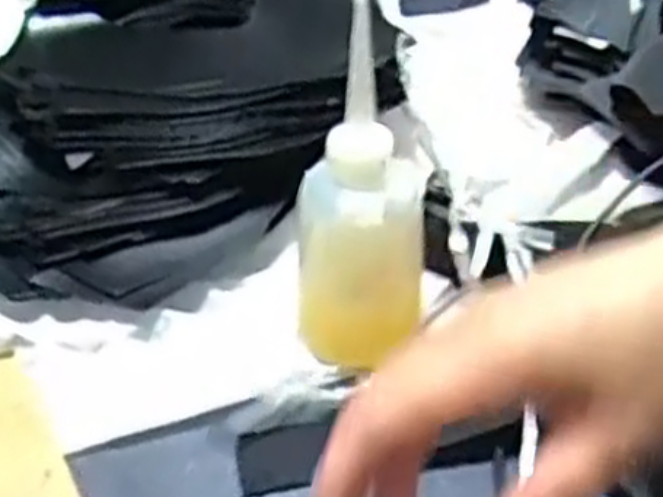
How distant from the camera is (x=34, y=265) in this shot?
0.564 metres

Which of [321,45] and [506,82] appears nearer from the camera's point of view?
[321,45]

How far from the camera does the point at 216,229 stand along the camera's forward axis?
1.890 feet

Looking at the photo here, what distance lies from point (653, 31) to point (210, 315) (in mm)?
306

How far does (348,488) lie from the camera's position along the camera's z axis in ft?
0.964

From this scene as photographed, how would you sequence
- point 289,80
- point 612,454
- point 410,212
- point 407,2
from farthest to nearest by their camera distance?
point 407,2 → point 289,80 → point 410,212 → point 612,454

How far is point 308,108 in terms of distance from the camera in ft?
1.892

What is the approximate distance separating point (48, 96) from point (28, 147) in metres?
0.029

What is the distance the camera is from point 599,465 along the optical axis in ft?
0.934

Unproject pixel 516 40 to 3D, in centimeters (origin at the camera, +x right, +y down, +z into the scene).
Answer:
(13.0, -14.6, 75.0)

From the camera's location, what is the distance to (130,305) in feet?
1.796

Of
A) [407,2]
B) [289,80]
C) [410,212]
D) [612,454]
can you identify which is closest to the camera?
[612,454]

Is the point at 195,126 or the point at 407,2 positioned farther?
the point at 407,2

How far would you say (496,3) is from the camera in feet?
2.521

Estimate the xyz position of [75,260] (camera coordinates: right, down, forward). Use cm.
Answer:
(-12.7, 0.5, 56.2)

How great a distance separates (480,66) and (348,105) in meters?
0.304

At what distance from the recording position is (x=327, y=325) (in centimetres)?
54.3

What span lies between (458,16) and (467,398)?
1.688ft

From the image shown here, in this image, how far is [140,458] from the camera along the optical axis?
1.673ft

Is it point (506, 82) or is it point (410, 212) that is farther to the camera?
point (506, 82)

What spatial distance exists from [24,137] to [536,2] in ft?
0.999

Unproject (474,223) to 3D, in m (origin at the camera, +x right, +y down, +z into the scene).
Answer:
(0.070, -0.012, 0.536)

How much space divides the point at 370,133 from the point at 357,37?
4.8 centimetres
